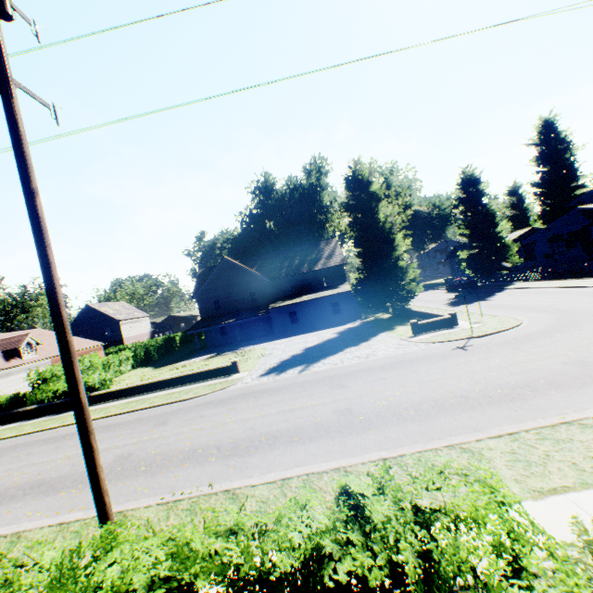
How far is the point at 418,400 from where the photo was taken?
980 cm

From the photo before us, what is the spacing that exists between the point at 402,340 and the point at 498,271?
28.8 meters

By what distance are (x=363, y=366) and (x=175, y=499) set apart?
1013 cm

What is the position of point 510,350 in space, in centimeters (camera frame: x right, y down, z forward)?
(906, 229, 1252)

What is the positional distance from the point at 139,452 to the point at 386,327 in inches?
764

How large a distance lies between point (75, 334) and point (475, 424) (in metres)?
67.3

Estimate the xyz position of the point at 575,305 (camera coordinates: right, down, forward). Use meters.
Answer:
(16.68, 0.53, 17.70)

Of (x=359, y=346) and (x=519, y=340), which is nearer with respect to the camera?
(x=519, y=340)

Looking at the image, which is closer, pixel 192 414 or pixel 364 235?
pixel 192 414

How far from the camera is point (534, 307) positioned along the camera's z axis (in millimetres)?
19781

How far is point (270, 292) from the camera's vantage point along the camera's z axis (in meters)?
39.6

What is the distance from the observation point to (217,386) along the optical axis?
1722cm

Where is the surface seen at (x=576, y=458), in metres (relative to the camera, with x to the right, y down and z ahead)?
(5.32, 3.07, 5.63)

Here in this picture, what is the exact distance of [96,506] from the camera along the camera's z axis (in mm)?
4793

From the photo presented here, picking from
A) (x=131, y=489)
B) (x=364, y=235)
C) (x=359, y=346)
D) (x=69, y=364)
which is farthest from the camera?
(x=364, y=235)

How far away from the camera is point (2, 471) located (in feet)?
39.1

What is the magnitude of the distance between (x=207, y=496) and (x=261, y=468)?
58.6 inches

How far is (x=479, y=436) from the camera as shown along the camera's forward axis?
6.96 metres

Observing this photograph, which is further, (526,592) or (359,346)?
(359,346)

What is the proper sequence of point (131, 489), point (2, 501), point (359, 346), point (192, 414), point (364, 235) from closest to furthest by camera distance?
point (131, 489), point (2, 501), point (192, 414), point (359, 346), point (364, 235)

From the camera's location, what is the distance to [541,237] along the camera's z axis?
3428 cm

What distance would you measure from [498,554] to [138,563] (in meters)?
4.23

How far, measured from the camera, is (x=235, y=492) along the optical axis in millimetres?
6945
